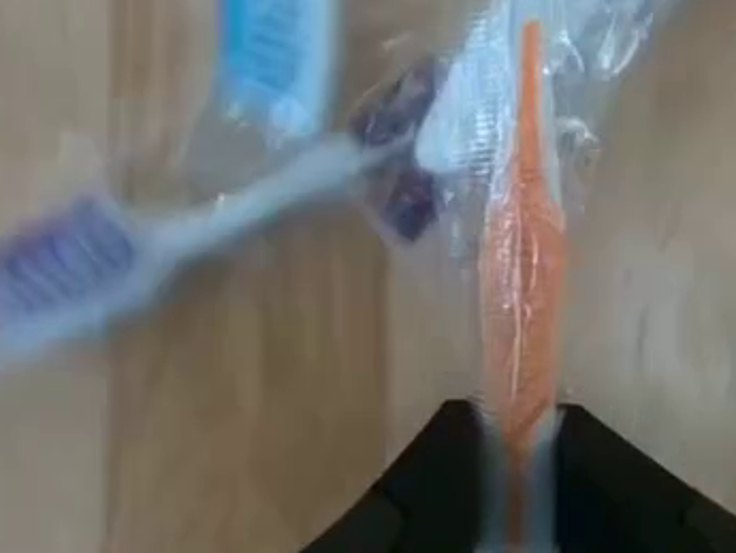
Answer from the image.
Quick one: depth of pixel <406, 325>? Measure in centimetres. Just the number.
10.5
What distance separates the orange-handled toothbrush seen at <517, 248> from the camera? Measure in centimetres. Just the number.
10.3
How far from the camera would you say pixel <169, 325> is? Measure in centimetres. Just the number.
11.0
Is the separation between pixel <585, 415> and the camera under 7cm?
nope
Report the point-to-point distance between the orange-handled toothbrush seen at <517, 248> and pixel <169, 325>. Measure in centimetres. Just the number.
5.5
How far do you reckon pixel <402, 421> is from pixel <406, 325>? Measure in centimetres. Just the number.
1.5
